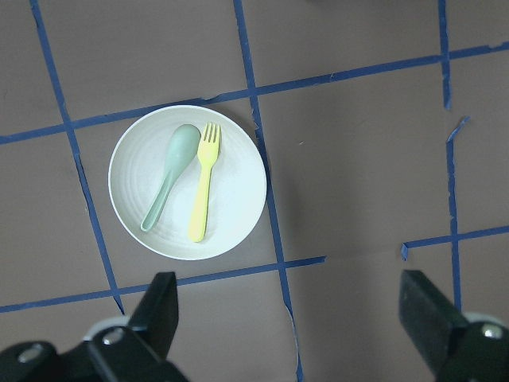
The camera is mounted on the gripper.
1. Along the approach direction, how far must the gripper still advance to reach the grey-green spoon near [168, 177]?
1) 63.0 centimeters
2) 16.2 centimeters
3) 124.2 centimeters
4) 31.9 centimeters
4
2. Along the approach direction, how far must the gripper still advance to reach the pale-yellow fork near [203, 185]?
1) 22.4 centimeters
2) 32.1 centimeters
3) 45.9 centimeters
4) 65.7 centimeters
2
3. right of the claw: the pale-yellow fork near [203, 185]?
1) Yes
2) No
2
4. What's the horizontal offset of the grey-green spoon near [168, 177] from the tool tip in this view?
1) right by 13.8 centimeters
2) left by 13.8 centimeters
2
